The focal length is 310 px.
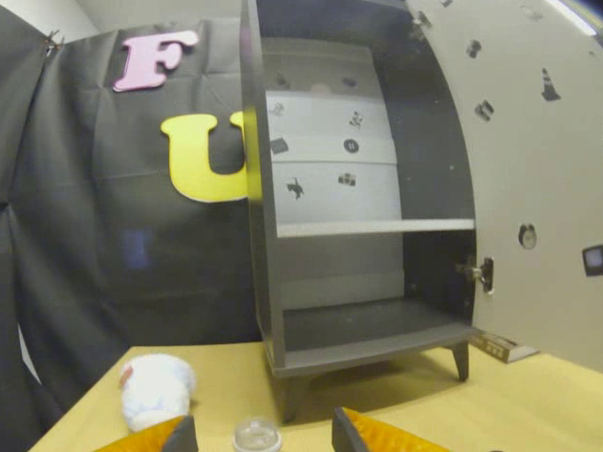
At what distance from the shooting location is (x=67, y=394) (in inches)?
23.47

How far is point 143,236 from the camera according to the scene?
29.55 inches

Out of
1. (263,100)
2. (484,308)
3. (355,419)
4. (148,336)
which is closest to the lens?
(355,419)

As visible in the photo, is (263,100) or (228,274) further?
(228,274)

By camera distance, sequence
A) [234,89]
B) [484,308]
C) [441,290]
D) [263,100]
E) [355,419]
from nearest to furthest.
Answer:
[355,419]
[263,100]
[484,308]
[441,290]
[234,89]

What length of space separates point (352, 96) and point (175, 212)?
59.4 centimetres

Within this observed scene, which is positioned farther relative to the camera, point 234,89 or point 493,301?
point 234,89

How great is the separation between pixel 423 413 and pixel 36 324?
1.01m

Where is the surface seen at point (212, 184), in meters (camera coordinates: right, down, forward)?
(-0.240, -0.133, 0.806)

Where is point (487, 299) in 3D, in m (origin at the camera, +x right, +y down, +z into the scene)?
(0.319, 0.125, 0.432)

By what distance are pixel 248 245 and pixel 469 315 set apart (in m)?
0.58

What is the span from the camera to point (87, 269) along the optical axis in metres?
0.69

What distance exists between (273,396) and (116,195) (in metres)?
0.71

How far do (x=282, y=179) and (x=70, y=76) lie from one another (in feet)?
3.02

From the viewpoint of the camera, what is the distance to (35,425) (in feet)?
1.34

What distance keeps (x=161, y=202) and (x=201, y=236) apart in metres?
0.16

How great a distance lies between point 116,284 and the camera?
0.72m

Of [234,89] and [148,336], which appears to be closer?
[148,336]

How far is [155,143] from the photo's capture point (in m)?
0.79

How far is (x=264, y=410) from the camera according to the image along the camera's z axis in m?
0.43

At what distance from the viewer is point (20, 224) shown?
24.65 inches

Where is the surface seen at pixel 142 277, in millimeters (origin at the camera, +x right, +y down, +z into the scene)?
(-432, 152, 740)

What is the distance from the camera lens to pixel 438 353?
62.2 cm
